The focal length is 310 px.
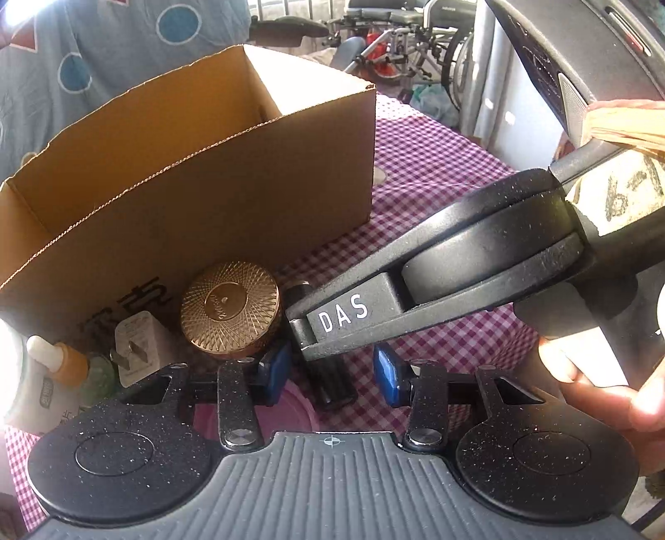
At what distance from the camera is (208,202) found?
136 mm

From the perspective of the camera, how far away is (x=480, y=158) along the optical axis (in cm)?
27.8

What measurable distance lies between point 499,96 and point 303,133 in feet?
3.452

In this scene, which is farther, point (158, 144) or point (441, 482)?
point (158, 144)

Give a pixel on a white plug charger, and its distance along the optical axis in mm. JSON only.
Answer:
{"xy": [137, 349], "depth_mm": 125}

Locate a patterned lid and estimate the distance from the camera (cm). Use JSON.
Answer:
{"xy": [231, 308], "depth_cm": 14.6}

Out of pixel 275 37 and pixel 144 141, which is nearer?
pixel 144 141

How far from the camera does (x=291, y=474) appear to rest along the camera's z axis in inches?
2.00

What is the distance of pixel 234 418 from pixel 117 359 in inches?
4.02

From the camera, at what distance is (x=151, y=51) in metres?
0.910

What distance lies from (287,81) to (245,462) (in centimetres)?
24.9

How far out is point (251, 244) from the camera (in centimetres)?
17.4

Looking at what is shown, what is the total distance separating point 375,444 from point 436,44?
1.277 m

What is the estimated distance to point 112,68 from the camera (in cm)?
84.4

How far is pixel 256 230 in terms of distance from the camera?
168mm

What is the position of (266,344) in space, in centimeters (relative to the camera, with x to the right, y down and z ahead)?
(-3.2, 3.4, 14.5)

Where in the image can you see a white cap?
(57, 360)

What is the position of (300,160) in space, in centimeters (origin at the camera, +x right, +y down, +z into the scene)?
(-1.7, -5.8, 15.1)

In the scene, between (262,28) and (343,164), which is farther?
(262,28)

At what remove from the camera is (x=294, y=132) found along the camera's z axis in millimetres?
137
